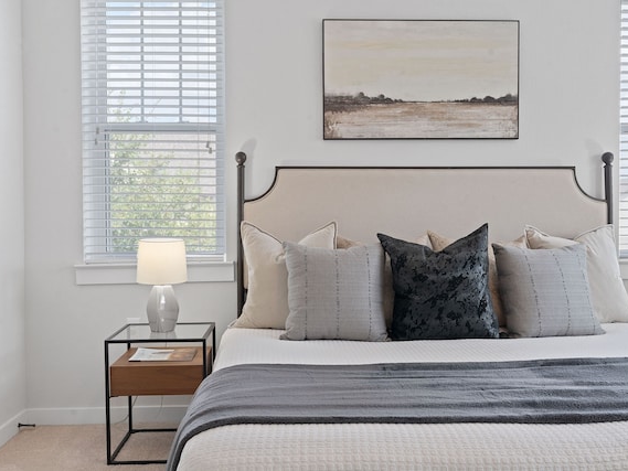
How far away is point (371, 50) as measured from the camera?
3453 millimetres

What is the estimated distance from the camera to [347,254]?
9.37 ft

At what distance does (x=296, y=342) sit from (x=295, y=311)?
143mm

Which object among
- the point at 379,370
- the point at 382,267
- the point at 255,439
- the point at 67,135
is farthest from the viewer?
the point at 67,135

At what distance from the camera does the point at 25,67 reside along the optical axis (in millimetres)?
3390

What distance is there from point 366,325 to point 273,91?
1425mm

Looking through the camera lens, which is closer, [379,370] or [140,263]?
[379,370]

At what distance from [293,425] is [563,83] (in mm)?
2683

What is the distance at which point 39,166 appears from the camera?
3.41 metres

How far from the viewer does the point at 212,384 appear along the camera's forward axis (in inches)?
81.0

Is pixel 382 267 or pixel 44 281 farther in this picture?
pixel 44 281

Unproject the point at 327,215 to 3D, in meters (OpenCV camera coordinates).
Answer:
(0.07, -0.10, 3.41)

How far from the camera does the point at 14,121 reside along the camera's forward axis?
330cm

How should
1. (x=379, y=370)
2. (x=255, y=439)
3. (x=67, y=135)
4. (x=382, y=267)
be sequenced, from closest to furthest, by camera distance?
1. (x=255, y=439)
2. (x=379, y=370)
3. (x=382, y=267)
4. (x=67, y=135)

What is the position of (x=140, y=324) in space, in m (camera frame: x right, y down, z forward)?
(-0.86, 0.45, 3.23)

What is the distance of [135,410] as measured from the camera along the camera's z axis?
3.48 m

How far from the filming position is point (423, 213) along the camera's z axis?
3.43m

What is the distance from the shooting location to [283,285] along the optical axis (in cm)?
296

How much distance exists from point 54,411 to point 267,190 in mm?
1634

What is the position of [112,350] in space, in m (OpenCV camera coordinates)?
(-1.08, 0.61, 3.46)

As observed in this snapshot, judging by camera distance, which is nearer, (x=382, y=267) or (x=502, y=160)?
(x=382, y=267)

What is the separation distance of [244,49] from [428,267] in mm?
1560

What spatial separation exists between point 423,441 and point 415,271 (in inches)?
50.2
